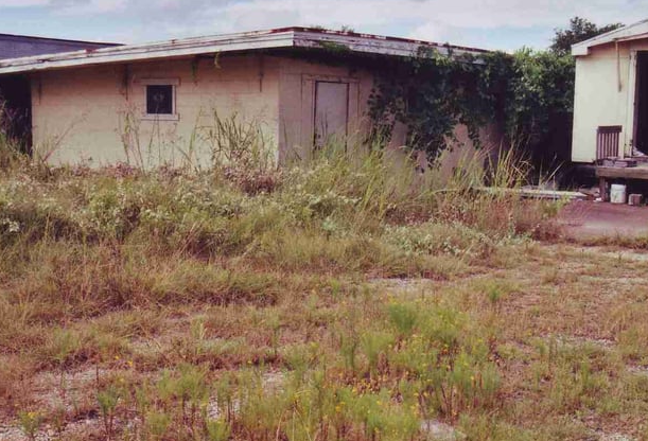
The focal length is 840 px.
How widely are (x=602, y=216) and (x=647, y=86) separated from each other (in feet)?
25.7

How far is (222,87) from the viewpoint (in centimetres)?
1334

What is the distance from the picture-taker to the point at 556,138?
17.7 meters

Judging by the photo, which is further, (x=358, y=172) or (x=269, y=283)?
(x=358, y=172)

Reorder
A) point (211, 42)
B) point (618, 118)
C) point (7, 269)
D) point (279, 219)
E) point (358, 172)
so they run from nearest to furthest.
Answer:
point (7, 269)
point (279, 219)
point (358, 172)
point (211, 42)
point (618, 118)

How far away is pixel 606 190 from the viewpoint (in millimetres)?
14629

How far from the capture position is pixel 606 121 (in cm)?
1570

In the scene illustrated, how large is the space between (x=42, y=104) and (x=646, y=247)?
12073 mm

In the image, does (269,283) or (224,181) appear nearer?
(269,283)

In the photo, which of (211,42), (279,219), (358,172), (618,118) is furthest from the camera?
(618,118)

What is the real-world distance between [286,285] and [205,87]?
7823mm

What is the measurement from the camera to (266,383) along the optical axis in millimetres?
4303

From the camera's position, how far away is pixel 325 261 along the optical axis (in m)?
7.20

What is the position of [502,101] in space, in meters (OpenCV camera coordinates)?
(3.40, -2.28, 16.12)

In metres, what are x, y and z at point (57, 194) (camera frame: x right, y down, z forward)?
(-2.59, -0.25, 8.27)

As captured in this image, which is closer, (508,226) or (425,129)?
(508,226)

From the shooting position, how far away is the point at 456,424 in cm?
370

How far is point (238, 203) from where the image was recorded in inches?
326

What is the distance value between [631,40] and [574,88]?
212 centimetres

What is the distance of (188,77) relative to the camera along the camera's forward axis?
546 inches

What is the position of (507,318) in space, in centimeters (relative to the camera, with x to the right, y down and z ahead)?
(121, 65, 553)

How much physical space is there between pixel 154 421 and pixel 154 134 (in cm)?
1133

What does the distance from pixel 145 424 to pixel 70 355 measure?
130 cm
